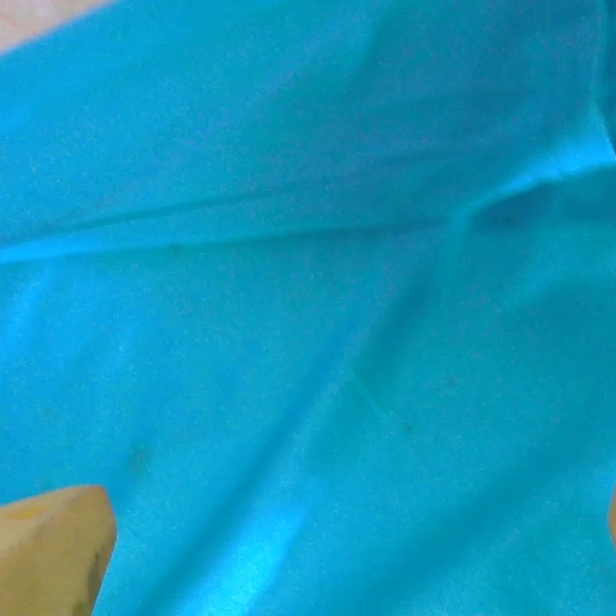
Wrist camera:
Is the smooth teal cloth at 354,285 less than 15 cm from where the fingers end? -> yes
